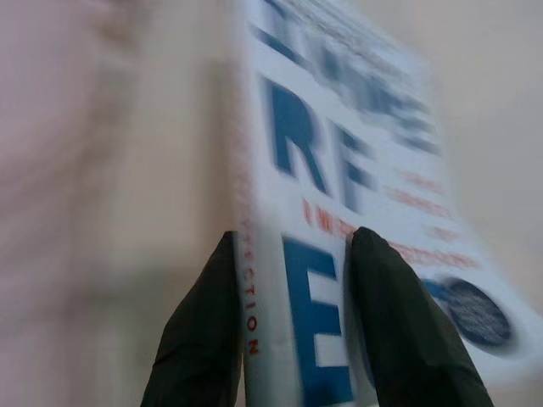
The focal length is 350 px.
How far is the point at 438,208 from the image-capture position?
14.3 cm

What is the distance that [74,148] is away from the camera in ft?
0.671

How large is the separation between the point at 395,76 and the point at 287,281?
5.34 inches

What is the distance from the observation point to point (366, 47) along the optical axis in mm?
166

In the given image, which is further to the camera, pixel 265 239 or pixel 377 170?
pixel 377 170

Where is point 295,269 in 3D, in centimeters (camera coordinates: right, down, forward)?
(0.5, 1.5, 8.0)

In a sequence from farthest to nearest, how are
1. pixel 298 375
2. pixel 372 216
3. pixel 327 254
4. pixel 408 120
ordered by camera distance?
1. pixel 408 120
2. pixel 372 216
3. pixel 327 254
4. pixel 298 375

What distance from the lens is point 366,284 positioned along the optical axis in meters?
0.082

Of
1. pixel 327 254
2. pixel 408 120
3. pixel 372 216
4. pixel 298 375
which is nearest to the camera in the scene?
pixel 298 375

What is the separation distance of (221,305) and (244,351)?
11mm

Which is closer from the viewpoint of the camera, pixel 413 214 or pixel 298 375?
pixel 298 375

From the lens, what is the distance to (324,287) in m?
0.084

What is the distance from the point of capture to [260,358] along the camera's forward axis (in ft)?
0.226

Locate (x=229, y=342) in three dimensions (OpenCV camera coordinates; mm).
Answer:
(-9, 27, 67)

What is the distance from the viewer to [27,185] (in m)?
0.169

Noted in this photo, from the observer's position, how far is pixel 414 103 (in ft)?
0.561

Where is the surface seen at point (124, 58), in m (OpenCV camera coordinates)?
(-0.100, -0.096, 0.230)

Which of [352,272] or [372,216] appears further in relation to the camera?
[372,216]

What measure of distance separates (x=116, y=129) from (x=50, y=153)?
0.038 m

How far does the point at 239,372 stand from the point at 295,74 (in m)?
0.093

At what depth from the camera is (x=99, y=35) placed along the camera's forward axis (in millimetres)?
242

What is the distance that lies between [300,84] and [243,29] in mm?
26
